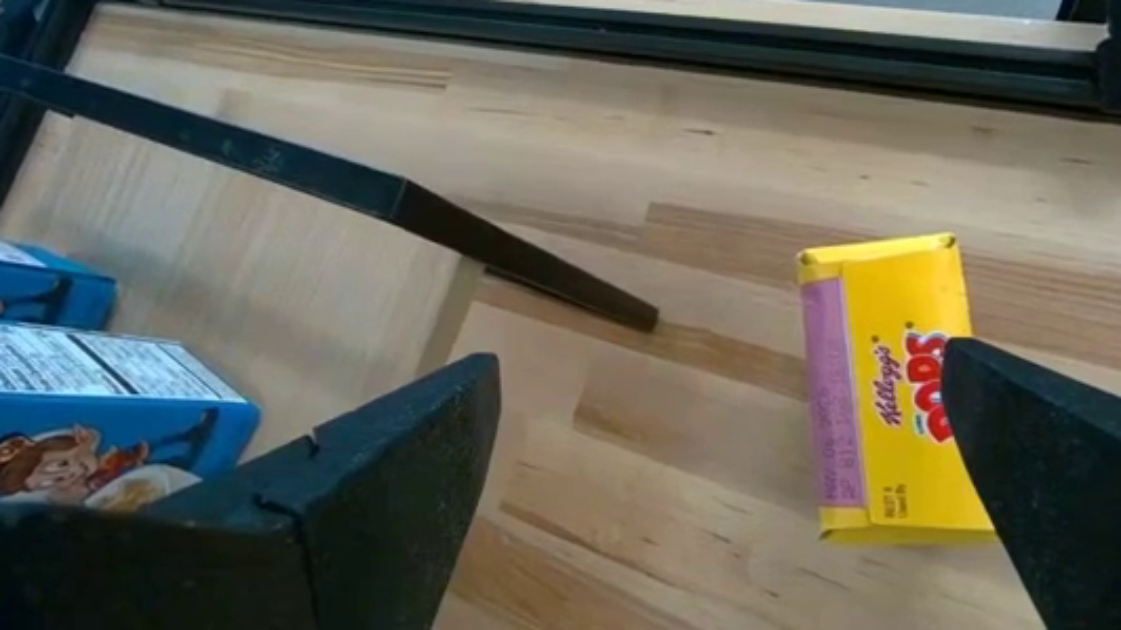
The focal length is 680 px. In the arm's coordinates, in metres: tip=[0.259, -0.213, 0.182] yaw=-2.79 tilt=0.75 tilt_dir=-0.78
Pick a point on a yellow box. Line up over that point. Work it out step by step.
Yellow box: pixel (892, 388)
Spot straight below the gripper: (799, 405)
Offset right in the image ≈ 0.023 m
Offset up in the image ≈ 0.002 m
Image right, in the arm's axes = (cos(yaw), sin(yaw)) = (cos(-2.79), sin(-2.79)) = (-0.939, -0.344)
Image up, in the arm's axes = (-sin(yaw), cos(yaw)) = (0.344, -0.939)
Move = offset right × image right + offset up × image up = 0.023 × (-0.939, -0.344) + 0.002 × (0.344, -0.939) = (-0.021, -0.010) m
New position = tip + move = (0.259, -0.213) + (-0.021, -0.010) = (0.238, -0.223) m
Distance to move = √((-0.021)² + (-0.010)²) = 0.023 m
Lined up before the move (within 0.02 m)? 0.023 ≥ 0.02, so no
